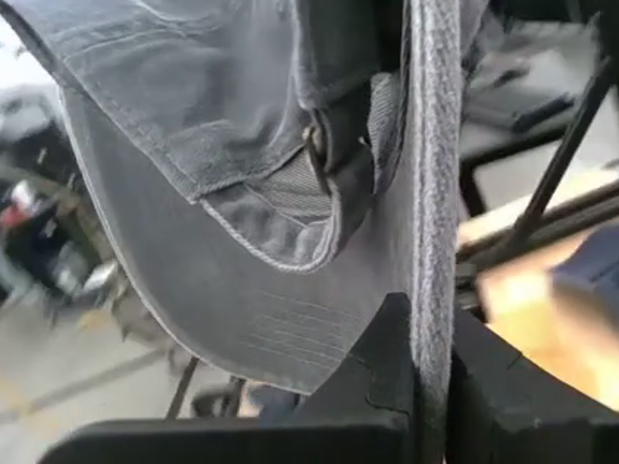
the spot at pixel (11, 159) observed depth - 4.56 m
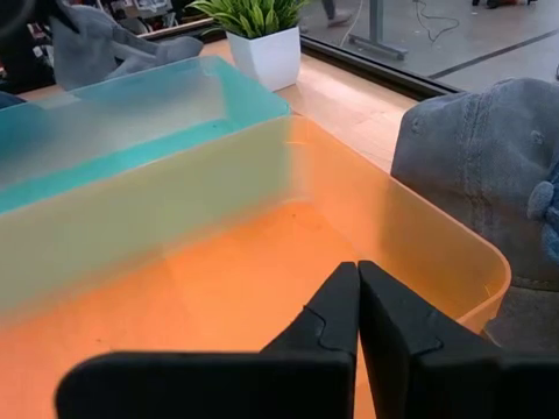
the spot at pixel (129, 332) observed depth - 0.22 m
